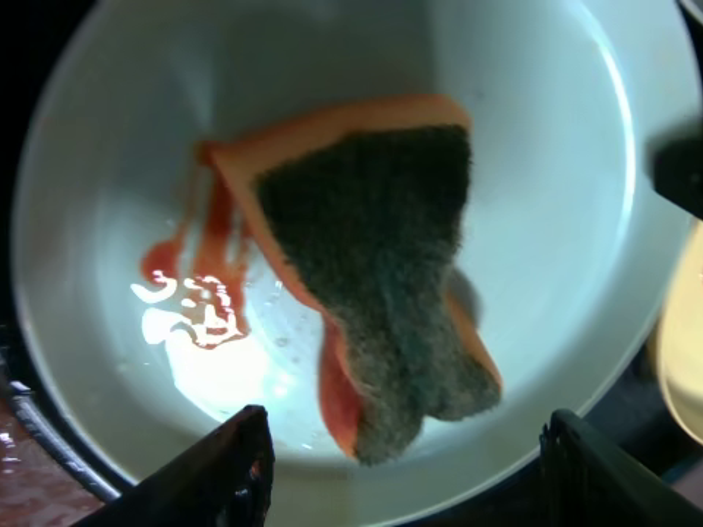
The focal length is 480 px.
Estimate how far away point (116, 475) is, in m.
0.116
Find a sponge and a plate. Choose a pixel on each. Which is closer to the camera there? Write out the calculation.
Sponge: pixel (347, 180), depth ≈ 9.2 cm
Plate: pixel (568, 73), depth ≈ 13.4 cm
Depths: 9.2 < 13.4
Closer to the camera: sponge
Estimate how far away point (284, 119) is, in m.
0.113
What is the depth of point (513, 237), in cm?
15.4
